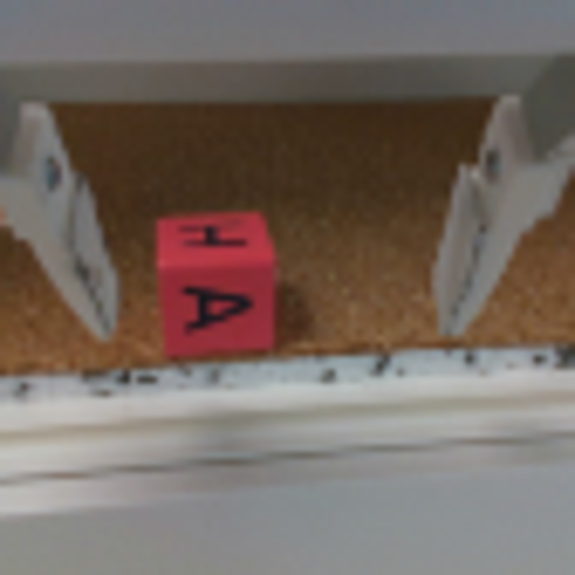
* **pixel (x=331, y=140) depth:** 17.0 inches
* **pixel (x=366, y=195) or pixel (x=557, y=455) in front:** Pixel (x=557, y=455)
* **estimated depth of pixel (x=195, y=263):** 8.5 inches
